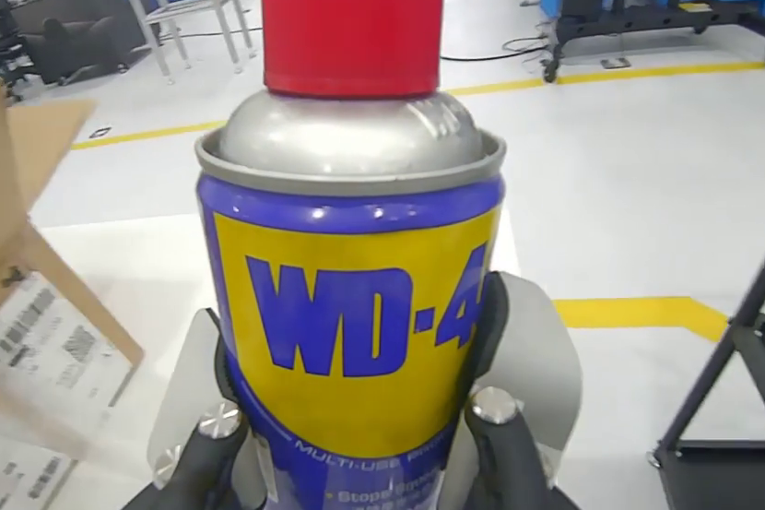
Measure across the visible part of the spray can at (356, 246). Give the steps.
Actual span ≈ 5.4 cm
Opposite edges: (207, 246), (491, 246)
Apparent span = 491 − 207 = 284 px
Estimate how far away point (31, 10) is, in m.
3.404
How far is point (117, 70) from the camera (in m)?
3.800
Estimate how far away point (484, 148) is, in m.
0.087
